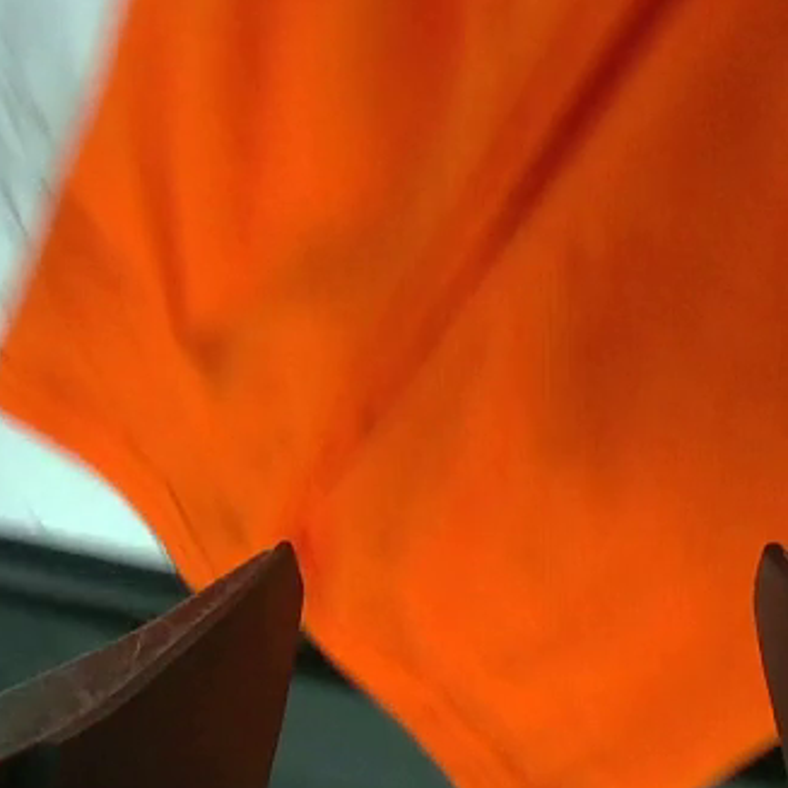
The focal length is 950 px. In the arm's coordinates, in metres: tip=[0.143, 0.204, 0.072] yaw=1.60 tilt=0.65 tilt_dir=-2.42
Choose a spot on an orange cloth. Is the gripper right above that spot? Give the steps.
Orange cloth: at (550, 234)
Going straight down, the gripper lands at: (642, 454)
Offset right in the picture ~ -0.017 m
Offset up in the picture ~ 0.046 m
Picture right, in the arm's axes = (cos(yaw), sin(yaw)) = (cos(1.60), sin(1.60)) = (-0.029, 1.000)
Picture up, in the arm's axes = (-sin(yaw), cos(yaw)) = (-1.000, -0.029)
Move = offset right * picture right + offset up * picture up = -0.017 * (-0.029, 1.000) + 0.046 * (-1.000, -0.029) = (-0.046, -0.018) m
Goal = tip + move = (0.143, 0.204) + (-0.046, -0.018) = (0.097, 0.186) m
Length of the move = sqrt((-0.046)**2 + (-0.018)**2) = 0.049 m
Lined up (within 0.02 m)? 0.049 >= 0.02, so no
